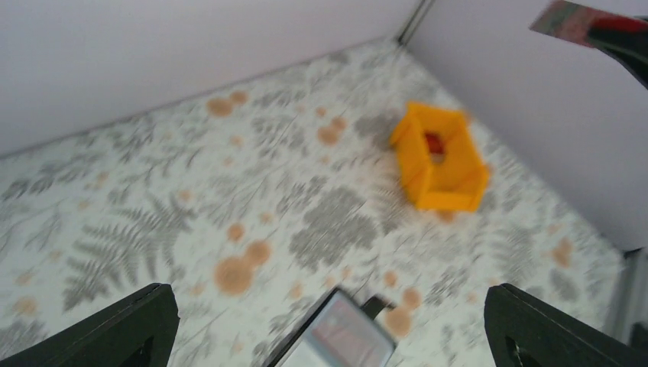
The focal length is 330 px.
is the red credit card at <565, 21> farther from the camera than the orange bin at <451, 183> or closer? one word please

closer

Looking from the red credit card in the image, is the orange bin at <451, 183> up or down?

down

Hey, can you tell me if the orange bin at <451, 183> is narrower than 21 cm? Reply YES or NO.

YES

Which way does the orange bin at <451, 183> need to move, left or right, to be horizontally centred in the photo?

left

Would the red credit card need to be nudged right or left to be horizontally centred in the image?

left

